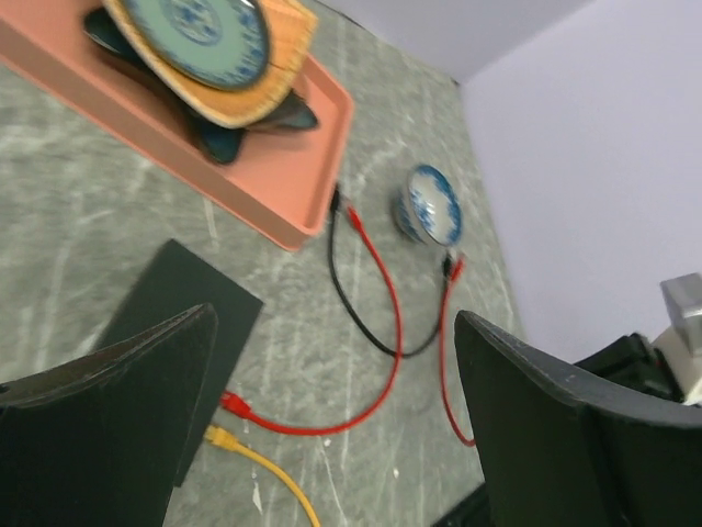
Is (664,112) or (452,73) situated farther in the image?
(452,73)

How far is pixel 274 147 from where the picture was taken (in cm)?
46.3

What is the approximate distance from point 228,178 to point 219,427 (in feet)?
0.69

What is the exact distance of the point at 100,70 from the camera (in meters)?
0.35

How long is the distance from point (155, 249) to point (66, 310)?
0.08 metres

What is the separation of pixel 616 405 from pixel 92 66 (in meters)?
0.42

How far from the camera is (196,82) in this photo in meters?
0.35

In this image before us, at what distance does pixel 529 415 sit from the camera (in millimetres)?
87

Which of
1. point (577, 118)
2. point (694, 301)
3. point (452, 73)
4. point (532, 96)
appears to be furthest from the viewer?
point (452, 73)

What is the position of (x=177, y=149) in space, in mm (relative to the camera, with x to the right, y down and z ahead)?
(-146, -99, 363)

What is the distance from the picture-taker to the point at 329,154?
50.9 cm

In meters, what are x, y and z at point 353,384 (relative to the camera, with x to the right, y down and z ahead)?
(0.005, 0.130, 0.470)

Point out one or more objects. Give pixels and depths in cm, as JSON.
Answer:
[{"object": "yellow plug", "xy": [221, 437], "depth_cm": 33.7}, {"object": "red plug", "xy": [236, 406], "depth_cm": 35.5}]

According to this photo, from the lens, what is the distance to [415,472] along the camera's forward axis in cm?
49.9

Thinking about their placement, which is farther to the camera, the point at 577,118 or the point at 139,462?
the point at 577,118

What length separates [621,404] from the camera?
0.228ft

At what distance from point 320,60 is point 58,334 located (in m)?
0.47

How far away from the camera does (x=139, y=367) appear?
0.326 feet
